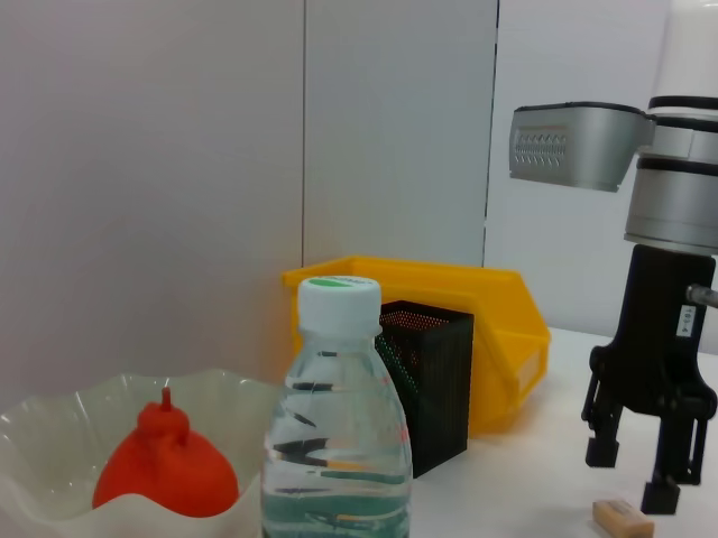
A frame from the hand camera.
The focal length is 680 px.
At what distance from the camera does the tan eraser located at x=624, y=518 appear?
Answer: 41.9 cm
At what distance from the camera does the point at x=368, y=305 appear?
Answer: 25.1 cm
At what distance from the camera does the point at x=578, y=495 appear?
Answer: 47.5 cm
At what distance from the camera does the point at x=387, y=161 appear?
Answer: 78.4 cm
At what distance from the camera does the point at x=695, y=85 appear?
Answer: 33.4 cm
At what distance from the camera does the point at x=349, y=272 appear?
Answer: 72.4 cm
